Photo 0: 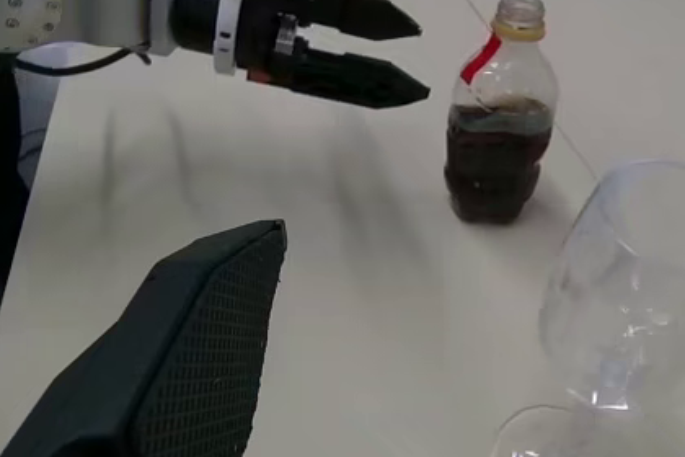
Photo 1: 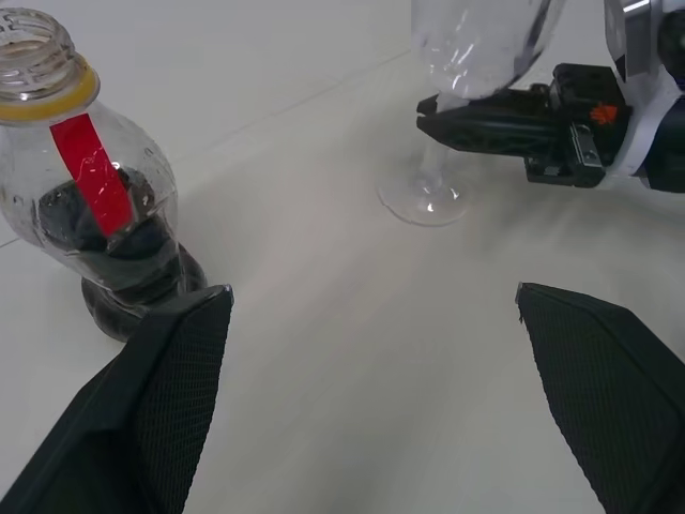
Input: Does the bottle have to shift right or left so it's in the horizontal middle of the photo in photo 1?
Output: left
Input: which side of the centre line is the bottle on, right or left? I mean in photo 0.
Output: right
